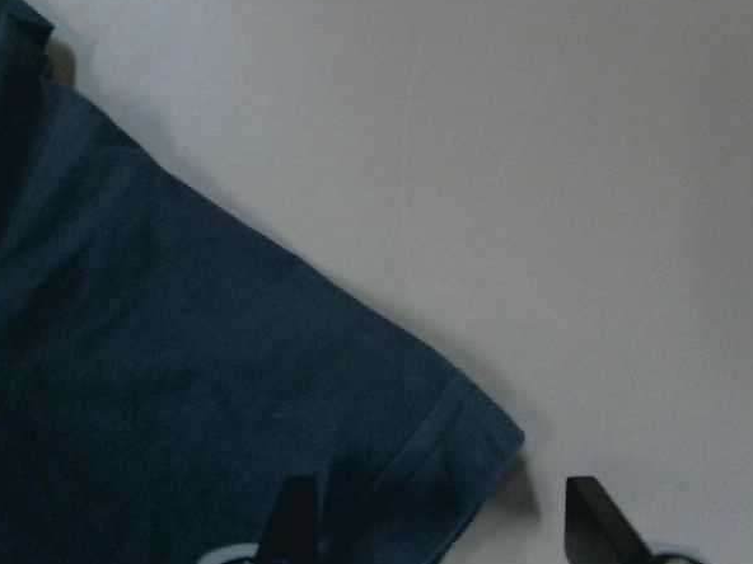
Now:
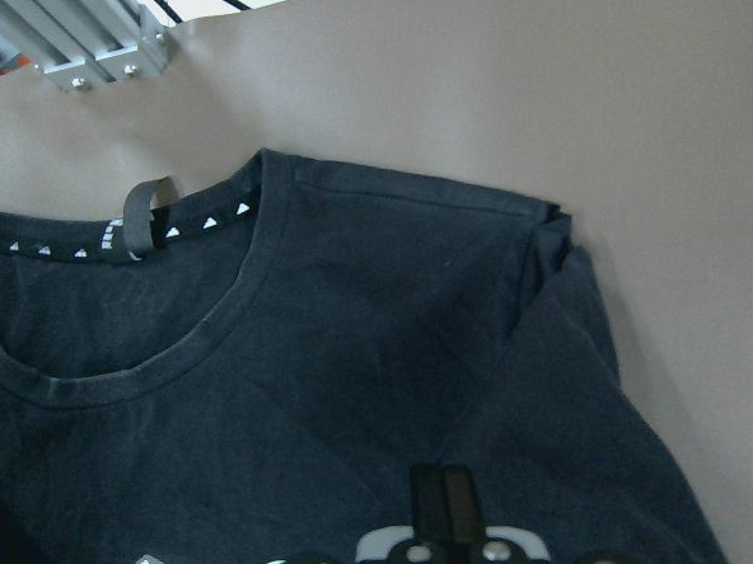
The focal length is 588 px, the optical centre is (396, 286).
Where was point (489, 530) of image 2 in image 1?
on the gripper
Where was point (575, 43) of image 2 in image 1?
out of view
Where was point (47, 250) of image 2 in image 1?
out of view
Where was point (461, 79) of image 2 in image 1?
out of view
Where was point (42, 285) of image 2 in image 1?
out of view
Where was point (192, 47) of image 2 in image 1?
out of view
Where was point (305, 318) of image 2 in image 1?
out of view
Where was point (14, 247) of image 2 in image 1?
out of view
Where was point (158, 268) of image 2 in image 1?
out of view
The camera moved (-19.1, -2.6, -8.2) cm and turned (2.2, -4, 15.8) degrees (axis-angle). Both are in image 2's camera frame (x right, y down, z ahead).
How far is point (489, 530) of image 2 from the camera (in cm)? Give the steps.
Match in image 1: it moves with the camera, so can't triangulate
Depth ≈ 12.0 cm
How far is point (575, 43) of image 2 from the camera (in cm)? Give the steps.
Match in image 1: out of view, so can't triangulate
Depth ≈ 31.5 cm
